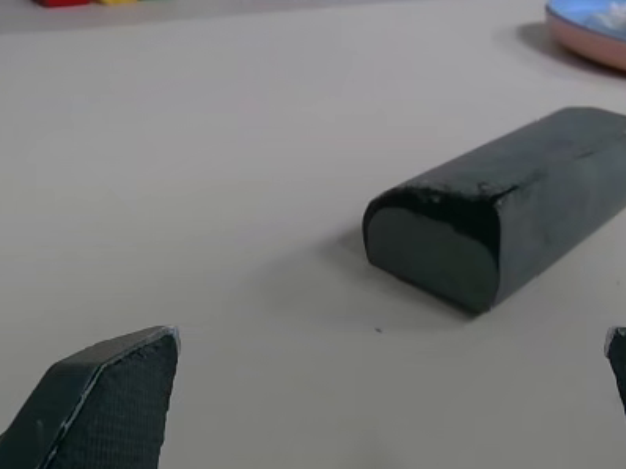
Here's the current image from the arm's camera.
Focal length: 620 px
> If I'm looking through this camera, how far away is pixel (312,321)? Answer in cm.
20.2 centimeters
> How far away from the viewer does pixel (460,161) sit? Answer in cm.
23.8 centimeters
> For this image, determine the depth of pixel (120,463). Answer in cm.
7.4 centimeters
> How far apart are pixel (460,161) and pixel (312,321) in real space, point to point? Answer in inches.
3.5 inches
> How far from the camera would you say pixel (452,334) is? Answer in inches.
7.9 inches
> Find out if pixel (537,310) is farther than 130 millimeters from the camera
Yes
